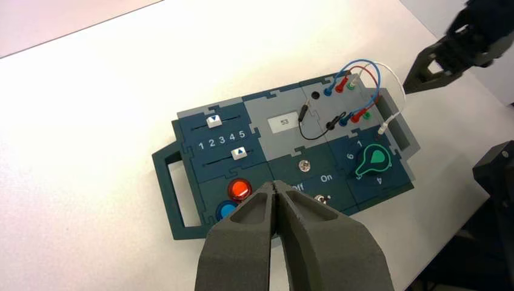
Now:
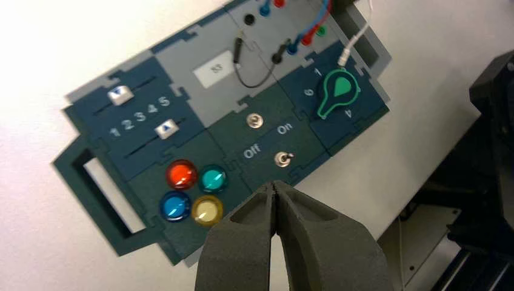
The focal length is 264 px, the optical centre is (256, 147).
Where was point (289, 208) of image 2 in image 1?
on the gripper
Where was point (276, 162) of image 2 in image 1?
[315, 203]
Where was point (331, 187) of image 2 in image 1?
hidden
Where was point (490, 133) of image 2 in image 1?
[499, 211]
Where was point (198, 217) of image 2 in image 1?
hidden
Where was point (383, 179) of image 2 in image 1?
[403, 242]
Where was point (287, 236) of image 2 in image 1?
on the gripper
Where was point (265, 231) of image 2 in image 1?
on the gripper
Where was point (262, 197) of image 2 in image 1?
on the gripper
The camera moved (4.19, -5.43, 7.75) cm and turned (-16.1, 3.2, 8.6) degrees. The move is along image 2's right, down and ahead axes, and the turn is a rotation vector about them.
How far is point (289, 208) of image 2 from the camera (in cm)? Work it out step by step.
In image 1: it moves with the camera, so can't triangulate
Depth ≈ 10.1 cm
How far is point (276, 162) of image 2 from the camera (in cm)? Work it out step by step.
In image 1: (315, 203)
Lens distortion: small
Corrected for the turn = (315, 203) rotated by (16.1, -3.2, -8.6) degrees = (301, 120)
Shift in y = 120 - 162 = -42 px
Pixels from centre = 120 - 147 = -27 px
Depth = (focal length × move down - pixels from centre × move ahead) / shift = (264 × (-5.43) - (-27) × 7.75) / (-42) = (-1433.52 - (-209.25)) / (-42) = -1224.27 / (-42) = 29.1 cm
